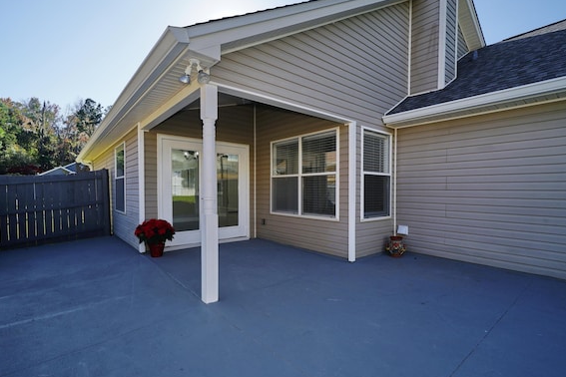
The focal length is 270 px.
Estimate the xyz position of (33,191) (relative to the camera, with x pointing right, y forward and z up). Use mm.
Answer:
(-5479, 5972, -80)

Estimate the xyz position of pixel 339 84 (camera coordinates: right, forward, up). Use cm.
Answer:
(90, 425, 164)

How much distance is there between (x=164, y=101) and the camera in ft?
12.4

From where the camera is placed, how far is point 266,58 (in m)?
3.32

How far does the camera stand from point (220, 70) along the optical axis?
2.93 m

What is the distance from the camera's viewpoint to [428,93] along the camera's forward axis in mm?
5199

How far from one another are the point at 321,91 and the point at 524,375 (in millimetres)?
3621

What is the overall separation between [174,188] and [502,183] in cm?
555

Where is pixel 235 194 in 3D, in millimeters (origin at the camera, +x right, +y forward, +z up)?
(-1076, 6084, -150)

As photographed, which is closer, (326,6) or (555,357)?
(555,357)

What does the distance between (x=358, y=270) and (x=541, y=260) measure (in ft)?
8.19

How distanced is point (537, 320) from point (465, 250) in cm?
203

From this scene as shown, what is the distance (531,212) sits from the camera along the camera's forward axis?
149 inches

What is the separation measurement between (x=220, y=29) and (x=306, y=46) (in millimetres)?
1528

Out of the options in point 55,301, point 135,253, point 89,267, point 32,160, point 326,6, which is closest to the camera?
point 55,301

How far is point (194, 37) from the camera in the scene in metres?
2.48

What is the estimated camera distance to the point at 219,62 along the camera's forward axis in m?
2.89

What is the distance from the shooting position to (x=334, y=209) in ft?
15.5

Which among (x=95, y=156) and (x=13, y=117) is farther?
(x=13, y=117)

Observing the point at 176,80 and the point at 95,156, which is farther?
the point at 95,156

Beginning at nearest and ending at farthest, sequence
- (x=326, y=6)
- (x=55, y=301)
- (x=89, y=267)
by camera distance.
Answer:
(x=55, y=301) → (x=326, y=6) → (x=89, y=267)

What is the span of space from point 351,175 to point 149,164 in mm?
3650

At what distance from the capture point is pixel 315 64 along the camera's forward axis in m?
3.90
